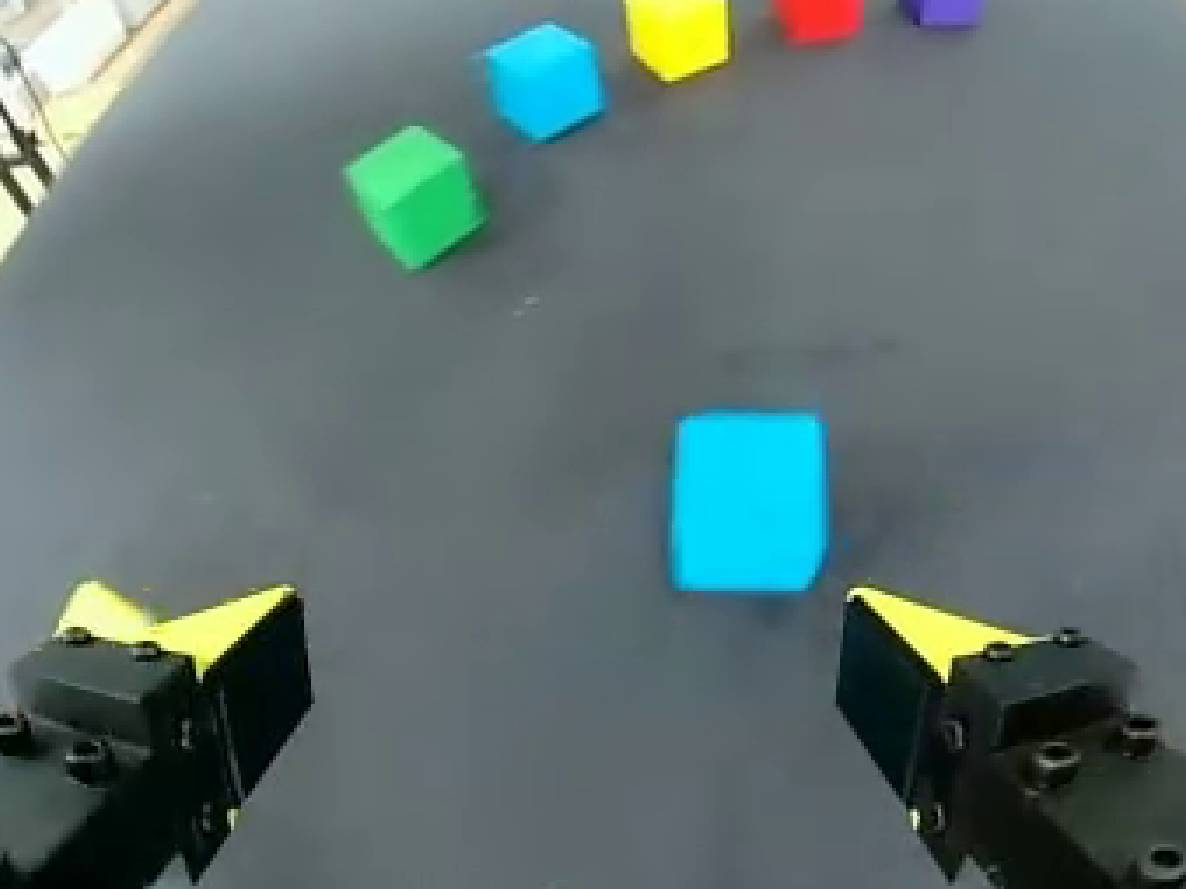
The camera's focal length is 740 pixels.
**Can the hand, opened 8 centimetres, get around the small blue cube near (544, 71)?**
yes

**How far off is the yellow cube near (673, 15) from whoever took this picture in cm?**
26.8 centimetres

